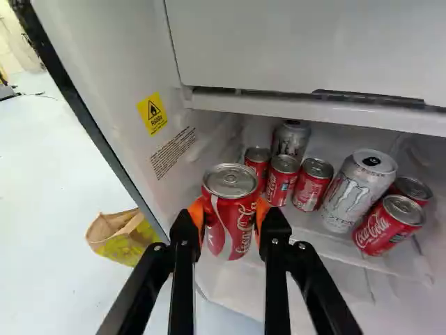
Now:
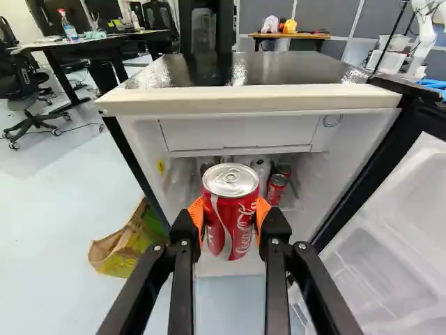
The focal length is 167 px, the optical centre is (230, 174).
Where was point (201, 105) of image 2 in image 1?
out of view
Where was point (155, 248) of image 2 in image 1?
on the gripper
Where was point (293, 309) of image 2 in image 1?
out of view
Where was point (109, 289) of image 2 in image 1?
[114, 269]
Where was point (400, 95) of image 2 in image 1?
out of view
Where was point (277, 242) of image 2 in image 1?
on the gripper
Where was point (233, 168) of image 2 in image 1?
moved
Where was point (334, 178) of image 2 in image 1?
out of view
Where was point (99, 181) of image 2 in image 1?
hidden
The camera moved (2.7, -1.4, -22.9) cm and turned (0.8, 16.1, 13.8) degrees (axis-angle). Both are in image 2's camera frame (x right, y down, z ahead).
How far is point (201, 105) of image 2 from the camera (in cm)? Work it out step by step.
In image 1: out of view, so can't triangulate
Depth ≈ 22.9 cm
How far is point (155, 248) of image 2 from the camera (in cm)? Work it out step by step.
In image 1: it moves with the camera, so can't triangulate
Depth ≈ 12.2 cm
